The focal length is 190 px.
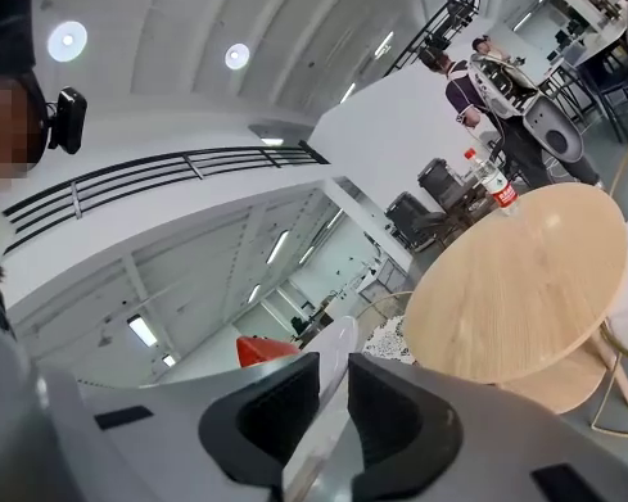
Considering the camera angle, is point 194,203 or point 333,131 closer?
point 194,203

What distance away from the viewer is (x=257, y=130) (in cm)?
432.6

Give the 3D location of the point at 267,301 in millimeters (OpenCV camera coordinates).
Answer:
(-1486, 1579, 6027)

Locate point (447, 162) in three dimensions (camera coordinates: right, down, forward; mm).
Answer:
(2235, -1554, 2730)

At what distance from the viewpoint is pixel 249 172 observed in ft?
8.777

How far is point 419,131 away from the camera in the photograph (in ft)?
9.350

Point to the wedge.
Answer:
(262, 351)

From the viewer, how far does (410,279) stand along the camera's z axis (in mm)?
2807

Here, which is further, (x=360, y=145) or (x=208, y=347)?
(x=208, y=347)

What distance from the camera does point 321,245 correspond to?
587.6 cm

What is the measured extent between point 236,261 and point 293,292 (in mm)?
2545

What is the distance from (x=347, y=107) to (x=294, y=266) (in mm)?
4532

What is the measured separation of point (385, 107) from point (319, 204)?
271.3cm

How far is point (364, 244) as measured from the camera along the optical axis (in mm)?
5298

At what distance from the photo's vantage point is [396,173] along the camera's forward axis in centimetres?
340.4

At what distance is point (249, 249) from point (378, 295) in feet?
8.659

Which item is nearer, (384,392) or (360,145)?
(384,392)

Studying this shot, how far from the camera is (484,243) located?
0.420 meters
